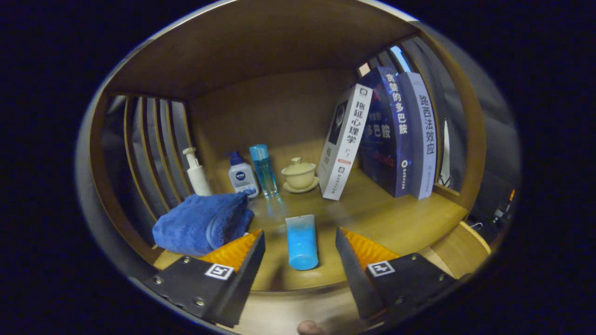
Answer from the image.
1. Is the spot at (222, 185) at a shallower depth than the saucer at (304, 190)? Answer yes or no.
No
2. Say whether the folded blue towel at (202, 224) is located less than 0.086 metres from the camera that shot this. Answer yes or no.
No
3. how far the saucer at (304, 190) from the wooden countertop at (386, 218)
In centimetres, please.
18.8 centimetres
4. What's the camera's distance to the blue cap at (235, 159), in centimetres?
33.0 centimetres
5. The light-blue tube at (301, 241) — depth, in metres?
0.151 metres
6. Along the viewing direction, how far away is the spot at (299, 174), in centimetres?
31.6 centimetres
